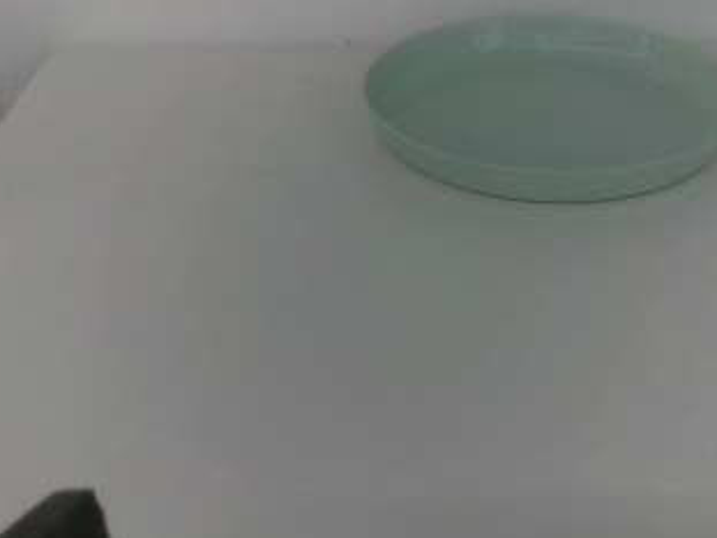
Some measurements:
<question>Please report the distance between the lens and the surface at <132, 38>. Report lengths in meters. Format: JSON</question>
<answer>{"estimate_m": 0.638}</answer>
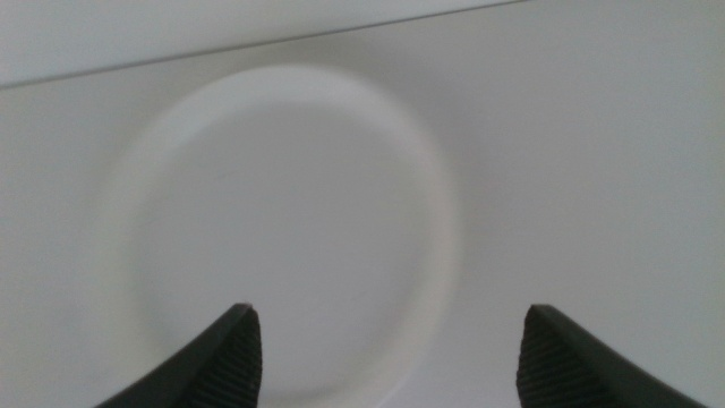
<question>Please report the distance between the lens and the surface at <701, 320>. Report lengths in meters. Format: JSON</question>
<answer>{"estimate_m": 0.241}</answer>
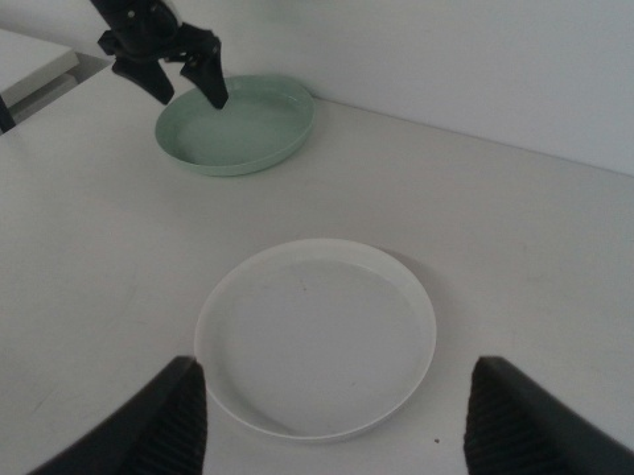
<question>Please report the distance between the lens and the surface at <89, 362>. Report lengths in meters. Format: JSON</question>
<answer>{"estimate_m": 0.482}</answer>
